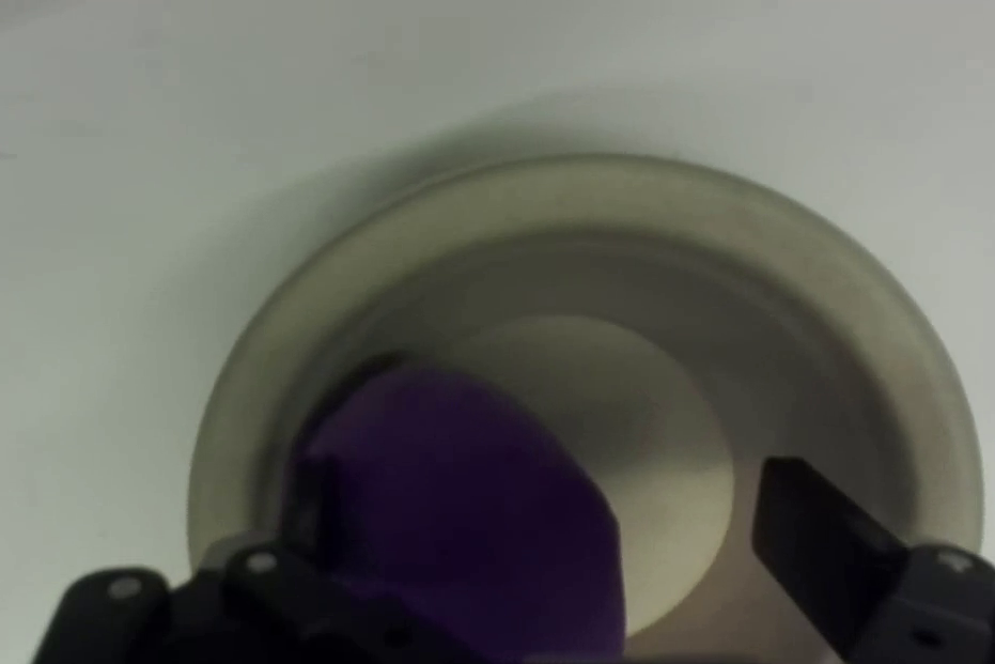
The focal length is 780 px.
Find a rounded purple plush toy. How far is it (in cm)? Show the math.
Position in the image: (472, 516)
Opposite edges: (313, 434), (622, 589)
Size in pixels = √((622 - 313)² + (589 - 434)²) = 346 px
True size ≈ 6.8 cm
Depth = focal length × true size / size in pixels = 780 × 6.8 / 346 = 15.3 cm
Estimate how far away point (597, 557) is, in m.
0.144
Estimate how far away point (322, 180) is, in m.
0.184
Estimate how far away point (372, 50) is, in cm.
17.7
